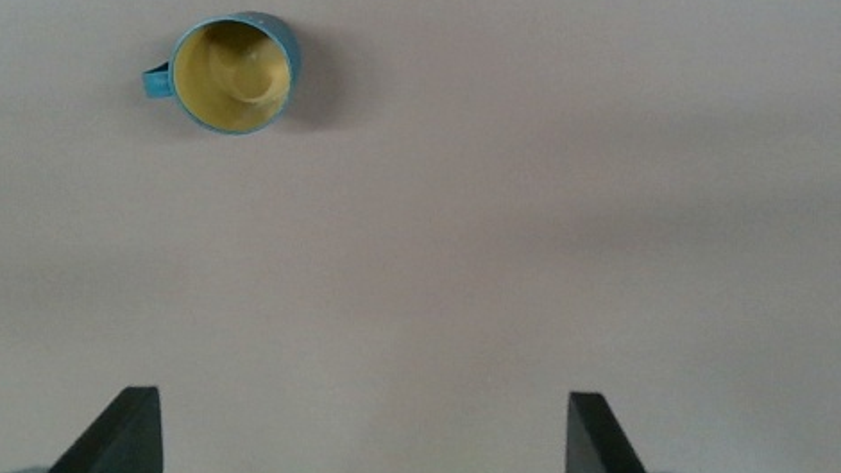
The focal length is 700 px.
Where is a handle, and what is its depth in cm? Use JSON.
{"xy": [158, 88], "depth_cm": 48.4}
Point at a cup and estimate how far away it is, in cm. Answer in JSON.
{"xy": [229, 72], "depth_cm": 56.4}
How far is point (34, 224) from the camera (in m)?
0.59
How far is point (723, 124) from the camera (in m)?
0.60
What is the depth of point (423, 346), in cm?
64.0
